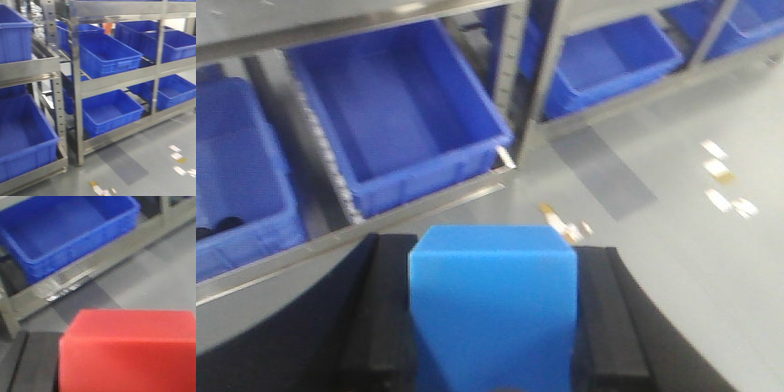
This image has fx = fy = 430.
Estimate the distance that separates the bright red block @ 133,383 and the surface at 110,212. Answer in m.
1.43 m
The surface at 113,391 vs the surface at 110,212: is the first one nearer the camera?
Yes
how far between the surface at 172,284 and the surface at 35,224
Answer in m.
0.52 m
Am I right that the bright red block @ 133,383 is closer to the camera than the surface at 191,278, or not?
Yes
